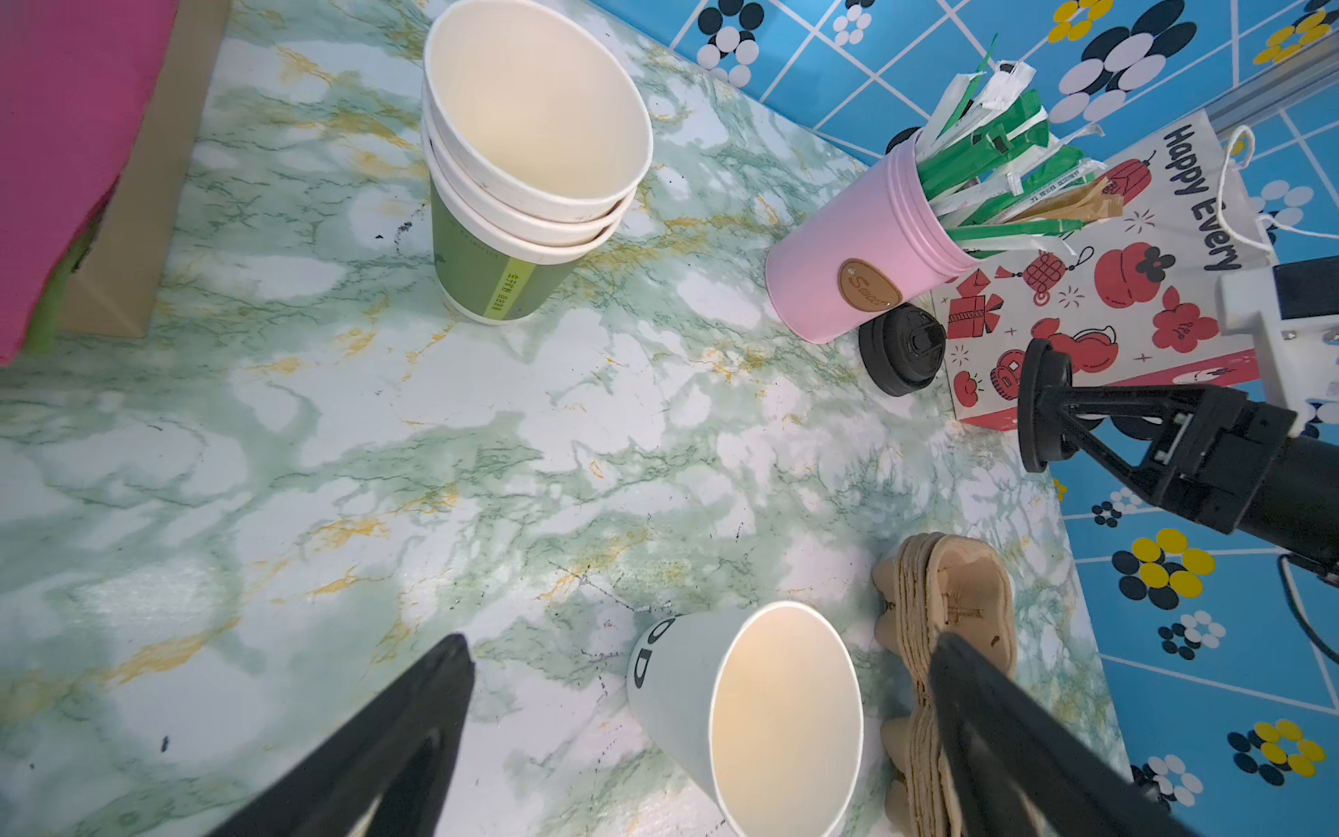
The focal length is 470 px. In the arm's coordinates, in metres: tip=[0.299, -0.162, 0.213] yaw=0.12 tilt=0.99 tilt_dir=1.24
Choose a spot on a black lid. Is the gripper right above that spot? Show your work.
Black lid: at (904, 335)
Spot straight below the gripper: (483, 620)
Gap right in the picture ≈ 0.349 m
Gap up in the picture ≈ 0.236 m
Picture right, in the arm's axes = (cos(yaw), sin(yaw)) = (cos(0.12), sin(0.12)) = (0.993, 0.120)
Picture up, in the arm's axes = (-sin(yaw), cos(yaw)) = (-0.120, 0.993)
Move = gap right · picture right + gap up · picture up = 0.349 · (0.993, 0.120) + 0.236 · (-0.120, 0.993) = (0.318, 0.276) m
Target = tip + move = (0.299, -0.162) + (0.318, 0.276) = (0.617, 0.114) m
Distance to move = √(0.318² + 0.276²) = 0.421 m
Lined up (within 0.02 m)? 0.421 ≥ 0.02, so no
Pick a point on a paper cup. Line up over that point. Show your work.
Paper cup: at (741, 681)
Spot straight below the gripper: (483, 620)
Gap right in the picture ≈ 0.151 m
Gap up in the picture ≈ -0.035 m
Picture right, in the arm's axes = (cos(yaw), sin(yaw)) = (cos(0.12), sin(0.12)) = (0.993, 0.120)
Picture up, in the arm's axes = (-sin(yaw), cos(yaw)) = (-0.120, 0.993)
Move = gap right · picture right + gap up · picture up = 0.151 · (0.993, 0.120) + (-0.035) · (-0.120, 0.993) = (0.154, -0.017) m
Target = tip + move = (0.299, -0.162) + (0.154, -0.017) = (0.453, -0.179) m
Distance to move = √(0.154² + (-0.017)²) = 0.155 m
Lined up before the move (within 0.02 m)? 0.155 ≥ 0.02, so no
